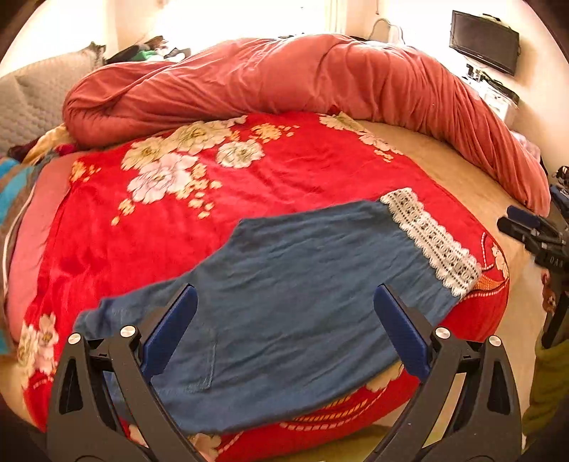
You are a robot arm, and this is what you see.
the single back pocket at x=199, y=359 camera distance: 17.4 centimetres
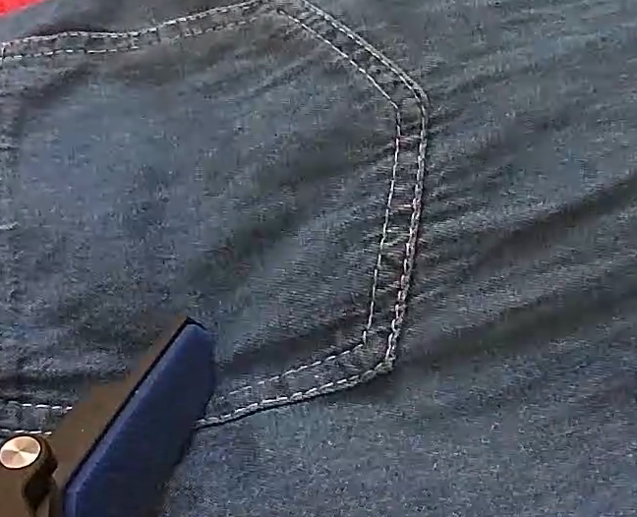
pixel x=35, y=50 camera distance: 14.1 centimetres
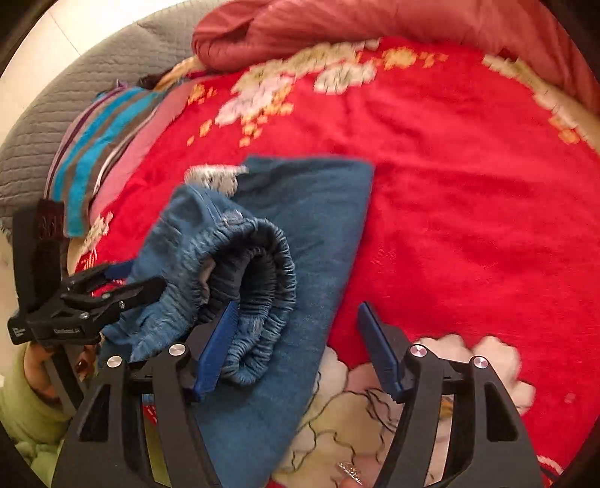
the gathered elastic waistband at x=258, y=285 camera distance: 12.6 centimetres
